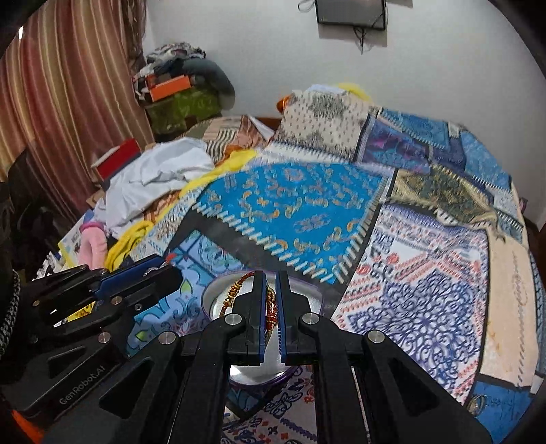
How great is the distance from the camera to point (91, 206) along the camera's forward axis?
2.729 ft

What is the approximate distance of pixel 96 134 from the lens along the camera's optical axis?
3.643ft

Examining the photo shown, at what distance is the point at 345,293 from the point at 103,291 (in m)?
0.202

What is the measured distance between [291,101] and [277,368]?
59.9 centimetres

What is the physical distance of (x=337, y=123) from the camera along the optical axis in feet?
1.500

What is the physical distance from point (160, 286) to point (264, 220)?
0.153m

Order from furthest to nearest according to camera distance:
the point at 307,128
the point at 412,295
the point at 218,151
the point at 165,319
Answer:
1. the point at 218,151
2. the point at 307,128
3. the point at 165,319
4. the point at 412,295

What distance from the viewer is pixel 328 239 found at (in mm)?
228

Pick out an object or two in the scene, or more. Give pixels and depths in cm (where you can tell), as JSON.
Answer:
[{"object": "box", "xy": [218, 301], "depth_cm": 16.6}, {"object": "curtain", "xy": [68, 85]}]

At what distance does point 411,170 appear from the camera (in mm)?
330

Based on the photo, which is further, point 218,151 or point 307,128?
point 218,151

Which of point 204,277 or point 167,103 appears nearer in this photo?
point 204,277

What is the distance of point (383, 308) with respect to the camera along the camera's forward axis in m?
0.162

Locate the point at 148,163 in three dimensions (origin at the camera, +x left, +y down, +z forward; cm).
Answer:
(43.2, -23.2, 66.9)

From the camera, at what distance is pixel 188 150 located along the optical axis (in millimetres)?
813

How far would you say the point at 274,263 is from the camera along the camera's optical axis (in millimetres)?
218

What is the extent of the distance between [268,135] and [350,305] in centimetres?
83.8

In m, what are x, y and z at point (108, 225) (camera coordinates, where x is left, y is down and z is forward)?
(0.500, -0.002, 0.535)
